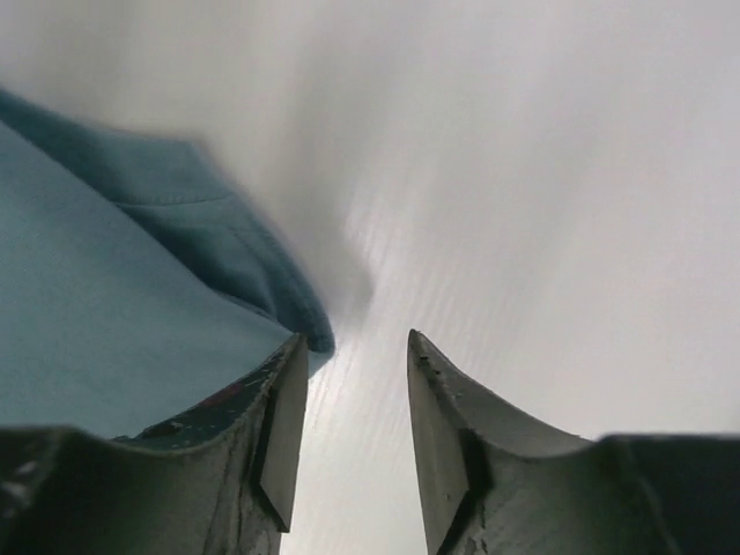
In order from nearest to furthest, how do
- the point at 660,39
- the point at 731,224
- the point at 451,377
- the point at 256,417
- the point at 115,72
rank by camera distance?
the point at 256,417, the point at 451,377, the point at 115,72, the point at 660,39, the point at 731,224

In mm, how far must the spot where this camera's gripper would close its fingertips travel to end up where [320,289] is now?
37

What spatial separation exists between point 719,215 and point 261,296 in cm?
21.6

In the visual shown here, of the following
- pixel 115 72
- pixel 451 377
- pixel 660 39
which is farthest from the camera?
pixel 660 39

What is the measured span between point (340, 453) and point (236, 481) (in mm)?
148

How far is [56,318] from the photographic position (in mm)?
149

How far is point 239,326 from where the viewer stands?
0.163 metres

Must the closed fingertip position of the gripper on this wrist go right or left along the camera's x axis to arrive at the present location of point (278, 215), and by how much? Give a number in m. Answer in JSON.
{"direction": "left", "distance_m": 0.030}

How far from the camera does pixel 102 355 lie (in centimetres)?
15.5

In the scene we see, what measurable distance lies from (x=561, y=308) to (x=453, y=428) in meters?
0.151

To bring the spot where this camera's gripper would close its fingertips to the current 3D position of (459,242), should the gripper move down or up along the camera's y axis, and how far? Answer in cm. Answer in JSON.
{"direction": "up", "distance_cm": 3.6}

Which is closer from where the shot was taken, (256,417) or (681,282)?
(256,417)

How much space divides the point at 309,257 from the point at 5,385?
0.112 meters

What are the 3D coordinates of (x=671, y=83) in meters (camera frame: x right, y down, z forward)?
(0.128, -0.084, 0.191)

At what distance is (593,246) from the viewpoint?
20.3 cm

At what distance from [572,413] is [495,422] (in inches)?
6.80

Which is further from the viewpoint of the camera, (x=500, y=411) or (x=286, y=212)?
(x=286, y=212)

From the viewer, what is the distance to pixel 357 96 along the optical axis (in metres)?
0.162

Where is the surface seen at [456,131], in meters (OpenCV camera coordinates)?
(0.033, -0.058, 0.175)

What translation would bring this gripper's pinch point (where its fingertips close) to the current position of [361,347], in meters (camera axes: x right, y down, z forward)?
(0.000, 0.007, 0.040)

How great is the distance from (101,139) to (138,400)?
3.56 inches

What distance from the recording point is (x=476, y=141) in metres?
0.178

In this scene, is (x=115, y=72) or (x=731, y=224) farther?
(x=731, y=224)

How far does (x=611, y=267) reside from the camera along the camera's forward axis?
0.208 m

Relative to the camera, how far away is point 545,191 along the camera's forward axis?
190 mm

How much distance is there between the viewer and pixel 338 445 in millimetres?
200

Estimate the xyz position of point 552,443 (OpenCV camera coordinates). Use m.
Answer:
(0.026, 0.023, 0.064)
